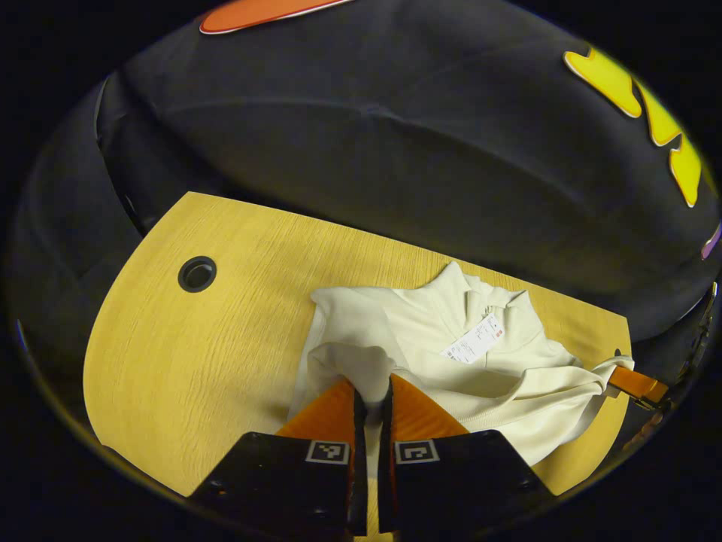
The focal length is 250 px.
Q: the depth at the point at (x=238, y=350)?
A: It's 236 mm away.
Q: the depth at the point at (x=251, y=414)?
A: It's 195 mm away.
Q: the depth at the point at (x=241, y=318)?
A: It's 257 mm away.
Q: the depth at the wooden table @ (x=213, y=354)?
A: It's 226 mm away.
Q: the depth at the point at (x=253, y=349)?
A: It's 240 mm away.
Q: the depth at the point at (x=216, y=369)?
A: It's 217 mm away.
